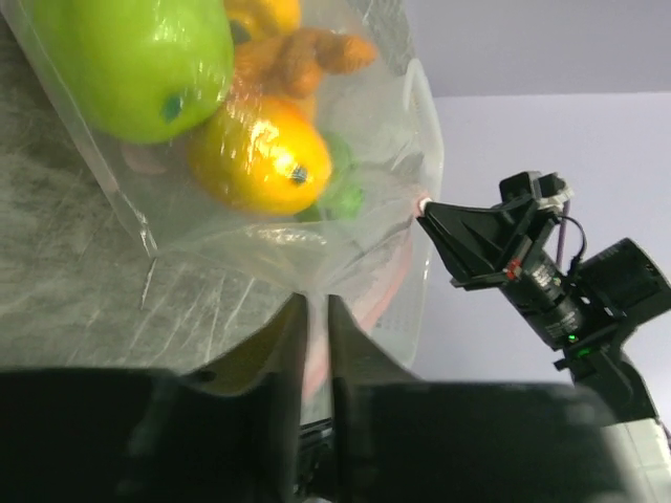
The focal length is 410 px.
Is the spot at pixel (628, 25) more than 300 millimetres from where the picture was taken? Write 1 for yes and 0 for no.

1

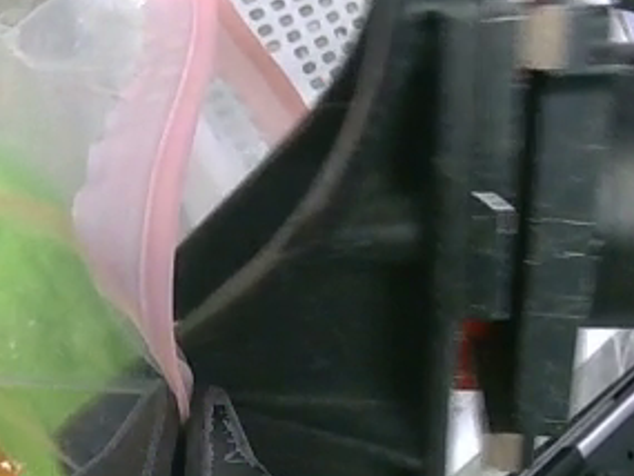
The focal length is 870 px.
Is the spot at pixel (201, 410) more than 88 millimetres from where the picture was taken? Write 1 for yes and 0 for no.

1

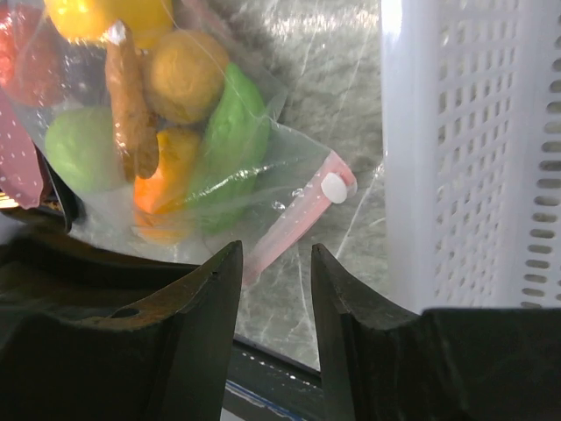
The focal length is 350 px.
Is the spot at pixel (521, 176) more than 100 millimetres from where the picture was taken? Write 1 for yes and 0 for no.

1

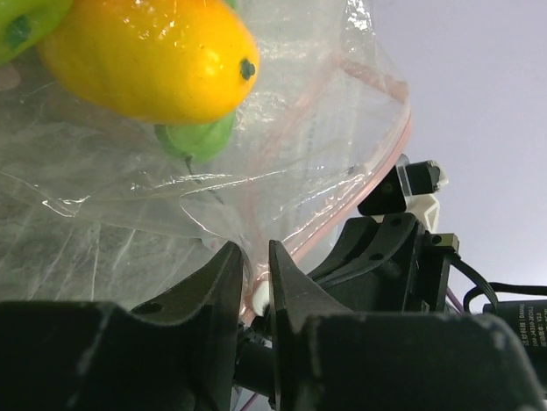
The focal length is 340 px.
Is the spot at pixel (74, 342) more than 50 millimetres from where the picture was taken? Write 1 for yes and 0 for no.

0

